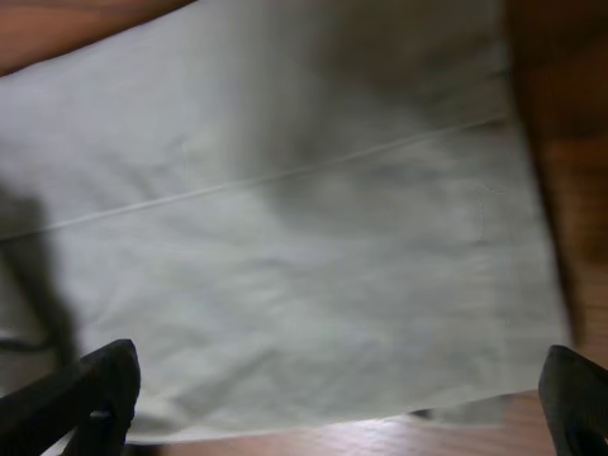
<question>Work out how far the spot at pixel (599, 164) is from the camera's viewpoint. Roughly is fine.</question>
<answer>10 centimeters from the camera.</answer>
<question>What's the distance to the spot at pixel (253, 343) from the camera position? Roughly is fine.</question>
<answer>Its depth is about 17 centimeters.</answer>
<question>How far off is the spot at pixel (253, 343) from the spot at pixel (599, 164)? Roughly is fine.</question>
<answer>The distance is about 14 centimeters.</answer>
